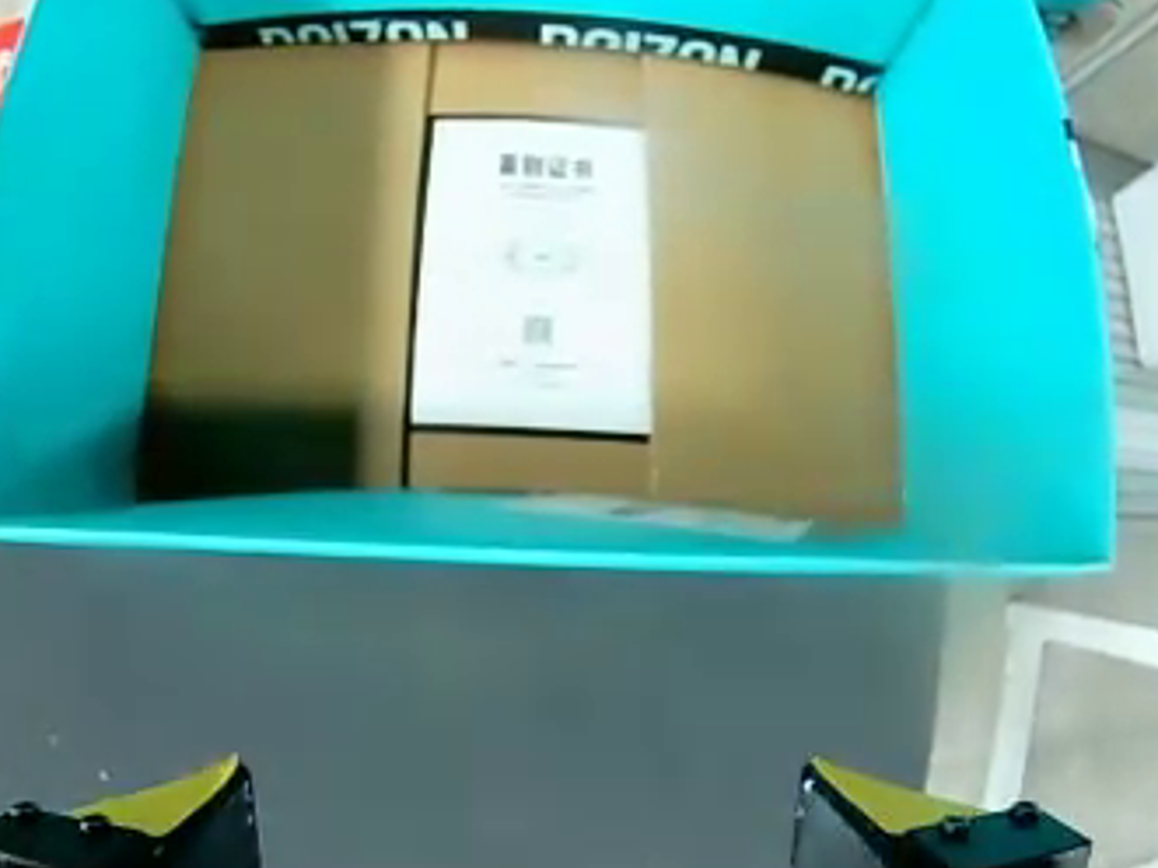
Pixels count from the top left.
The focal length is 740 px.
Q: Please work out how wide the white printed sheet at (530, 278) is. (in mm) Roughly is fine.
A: Approx. 111 mm
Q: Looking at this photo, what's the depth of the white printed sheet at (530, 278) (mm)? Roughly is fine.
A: Approx. 346 mm
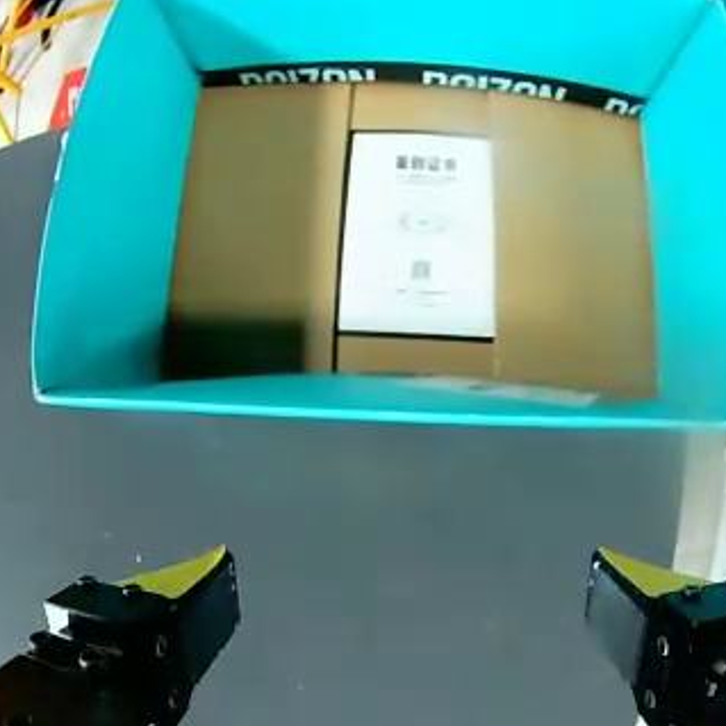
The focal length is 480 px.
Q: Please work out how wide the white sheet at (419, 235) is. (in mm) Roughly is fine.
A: Approx. 111 mm
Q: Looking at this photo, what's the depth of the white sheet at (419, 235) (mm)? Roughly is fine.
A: Approx. 346 mm
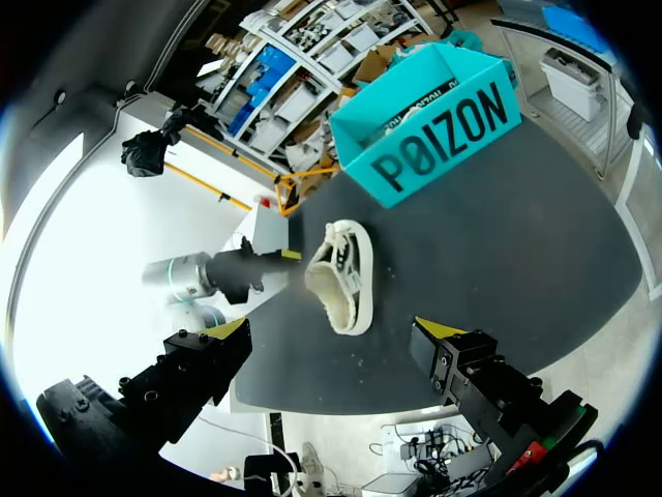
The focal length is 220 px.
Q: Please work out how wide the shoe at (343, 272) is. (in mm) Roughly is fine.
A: Approx. 138 mm
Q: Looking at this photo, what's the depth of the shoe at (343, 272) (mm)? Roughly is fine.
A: Approx. 400 mm
